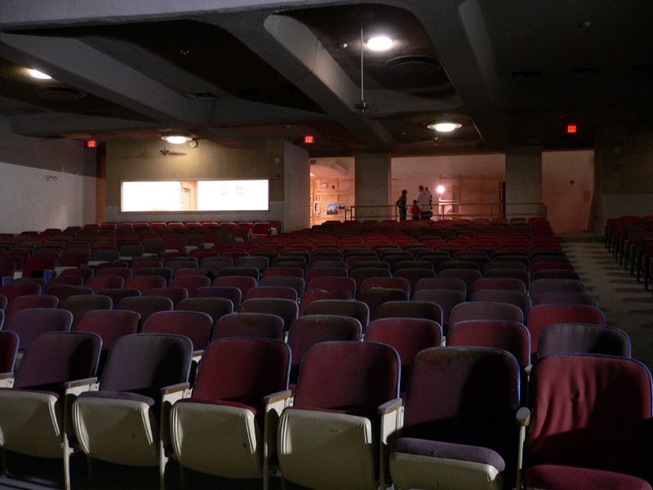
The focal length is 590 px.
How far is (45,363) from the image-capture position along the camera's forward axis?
3723 mm

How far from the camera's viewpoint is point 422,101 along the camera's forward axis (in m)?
12.7

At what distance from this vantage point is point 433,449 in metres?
2.48

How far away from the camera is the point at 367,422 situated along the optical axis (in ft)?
8.61

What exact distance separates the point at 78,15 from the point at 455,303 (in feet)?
18.3

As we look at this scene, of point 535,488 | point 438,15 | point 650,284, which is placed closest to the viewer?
point 535,488

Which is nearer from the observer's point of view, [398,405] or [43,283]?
[398,405]

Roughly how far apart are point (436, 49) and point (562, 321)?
18.2 ft

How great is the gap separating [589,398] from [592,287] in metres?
6.68

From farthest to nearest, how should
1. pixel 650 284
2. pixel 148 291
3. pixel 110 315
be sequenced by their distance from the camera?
pixel 650 284
pixel 148 291
pixel 110 315

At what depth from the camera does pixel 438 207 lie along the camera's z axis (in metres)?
24.2

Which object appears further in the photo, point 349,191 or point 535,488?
point 349,191

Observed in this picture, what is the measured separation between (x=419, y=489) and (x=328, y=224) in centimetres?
1379

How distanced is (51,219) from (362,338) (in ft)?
49.9

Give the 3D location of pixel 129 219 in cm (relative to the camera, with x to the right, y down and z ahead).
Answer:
(-615, -80, 1855)

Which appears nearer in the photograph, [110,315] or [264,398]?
[264,398]

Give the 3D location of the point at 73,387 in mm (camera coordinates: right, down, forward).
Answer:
(-1409, 794, 3312)

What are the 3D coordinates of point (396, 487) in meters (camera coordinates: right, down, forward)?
(0.31, 1.08, 2.65)

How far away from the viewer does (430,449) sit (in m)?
2.48

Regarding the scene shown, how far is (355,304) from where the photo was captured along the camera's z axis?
183 inches

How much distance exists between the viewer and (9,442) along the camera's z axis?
3.24 m

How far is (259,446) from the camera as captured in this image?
2.85m

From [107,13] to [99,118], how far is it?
26.8ft
